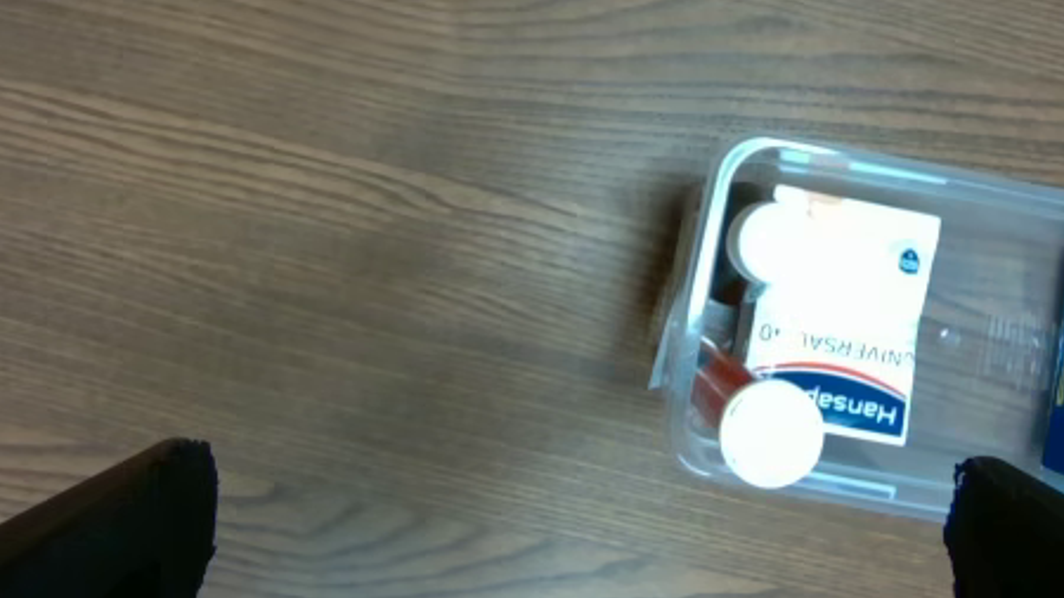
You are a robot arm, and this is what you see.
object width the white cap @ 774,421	0.033 m
